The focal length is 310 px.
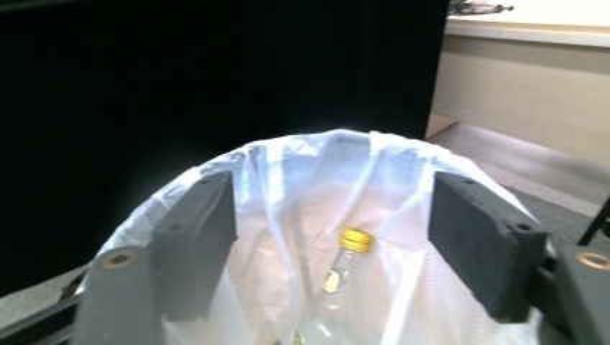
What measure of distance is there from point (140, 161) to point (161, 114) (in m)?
0.172

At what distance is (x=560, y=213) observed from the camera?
135.9 centimetres

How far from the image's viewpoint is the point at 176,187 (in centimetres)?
22.8

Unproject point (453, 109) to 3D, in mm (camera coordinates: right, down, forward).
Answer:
(805, -335, 1678)

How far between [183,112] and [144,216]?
910 millimetres

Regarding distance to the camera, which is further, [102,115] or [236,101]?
[236,101]

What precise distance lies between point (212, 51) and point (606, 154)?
153.8 centimetres

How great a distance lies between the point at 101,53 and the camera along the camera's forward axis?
2.793ft

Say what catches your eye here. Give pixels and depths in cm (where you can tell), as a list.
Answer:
- gold cap (356,240): 27.8 cm
- clear bottle (327,298)

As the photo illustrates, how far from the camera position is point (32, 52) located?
2.523 ft

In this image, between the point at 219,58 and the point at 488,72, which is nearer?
the point at 219,58

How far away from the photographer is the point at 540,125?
1.369m

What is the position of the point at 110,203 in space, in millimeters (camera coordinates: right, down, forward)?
(-632, 102, 1011)

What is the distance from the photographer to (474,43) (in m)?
1.447

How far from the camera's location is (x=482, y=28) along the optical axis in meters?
1.378

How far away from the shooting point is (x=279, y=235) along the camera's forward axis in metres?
0.274

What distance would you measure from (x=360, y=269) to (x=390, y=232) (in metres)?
0.047

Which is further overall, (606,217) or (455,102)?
(455,102)
